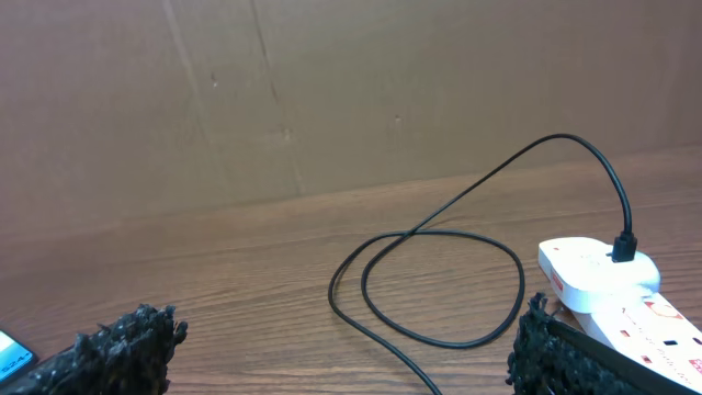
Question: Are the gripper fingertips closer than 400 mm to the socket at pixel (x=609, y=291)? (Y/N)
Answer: Y

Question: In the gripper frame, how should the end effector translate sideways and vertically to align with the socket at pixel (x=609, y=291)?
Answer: right: 195 mm, down: 103 mm

